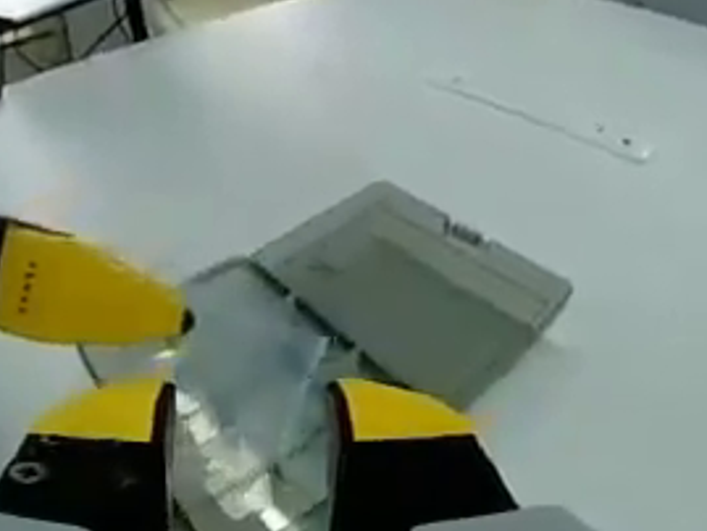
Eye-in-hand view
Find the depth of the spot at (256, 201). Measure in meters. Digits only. 0.464
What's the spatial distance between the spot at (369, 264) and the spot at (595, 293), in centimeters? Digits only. 16.8
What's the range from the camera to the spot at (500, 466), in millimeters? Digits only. 278
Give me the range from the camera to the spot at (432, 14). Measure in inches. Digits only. 35.0
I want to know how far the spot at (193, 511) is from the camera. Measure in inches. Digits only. 8.2
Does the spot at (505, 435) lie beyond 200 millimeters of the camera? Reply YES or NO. YES
